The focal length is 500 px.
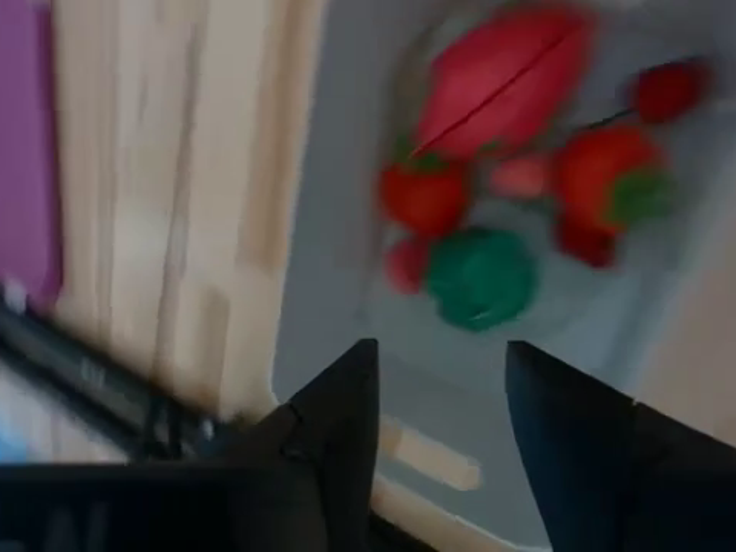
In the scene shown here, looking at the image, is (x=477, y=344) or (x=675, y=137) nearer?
(x=675, y=137)

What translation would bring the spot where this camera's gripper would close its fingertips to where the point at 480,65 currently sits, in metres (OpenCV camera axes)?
(0.024, -0.096, 0.067)

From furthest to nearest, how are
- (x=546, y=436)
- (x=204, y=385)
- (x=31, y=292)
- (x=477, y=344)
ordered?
(x=31, y=292)
(x=204, y=385)
(x=477, y=344)
(x=546, y=436)

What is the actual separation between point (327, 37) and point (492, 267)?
0.104 m

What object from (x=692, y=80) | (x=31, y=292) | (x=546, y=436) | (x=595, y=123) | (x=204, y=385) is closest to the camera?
(x=546, y=436)

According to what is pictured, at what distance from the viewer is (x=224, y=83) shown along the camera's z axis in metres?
0.290

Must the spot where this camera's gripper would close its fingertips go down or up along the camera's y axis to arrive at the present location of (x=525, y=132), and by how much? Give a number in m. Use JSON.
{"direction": "up", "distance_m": 0.074}

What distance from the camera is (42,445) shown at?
0.516 meters

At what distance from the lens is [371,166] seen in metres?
0.226

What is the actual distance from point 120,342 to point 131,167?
14.5 cm

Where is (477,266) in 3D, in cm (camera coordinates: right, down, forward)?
(4.4, -0.4, 19.8)

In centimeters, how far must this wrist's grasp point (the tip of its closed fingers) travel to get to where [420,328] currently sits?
16.7

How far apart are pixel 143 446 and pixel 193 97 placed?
0.887ft

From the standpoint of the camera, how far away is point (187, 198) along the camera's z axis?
329 mm

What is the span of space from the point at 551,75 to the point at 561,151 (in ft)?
0.106

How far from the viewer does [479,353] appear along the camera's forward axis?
26.2cm

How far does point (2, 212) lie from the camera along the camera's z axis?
41.0cm

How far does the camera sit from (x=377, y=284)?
0.919 feet

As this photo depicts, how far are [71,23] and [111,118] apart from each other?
2.50 inches

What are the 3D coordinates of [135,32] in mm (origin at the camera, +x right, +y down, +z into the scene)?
(-141, -148, 311)

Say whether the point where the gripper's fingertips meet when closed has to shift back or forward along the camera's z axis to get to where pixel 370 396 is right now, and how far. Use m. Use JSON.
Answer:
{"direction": "back", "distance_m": 0.022}

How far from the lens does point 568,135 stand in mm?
209

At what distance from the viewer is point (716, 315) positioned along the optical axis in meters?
0.204

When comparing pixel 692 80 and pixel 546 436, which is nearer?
pixel 546 436

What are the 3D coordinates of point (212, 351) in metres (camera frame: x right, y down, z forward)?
(-0.110, 0.054, 0.360)

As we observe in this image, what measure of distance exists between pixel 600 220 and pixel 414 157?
78 millimetres

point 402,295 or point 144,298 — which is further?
point 144,298
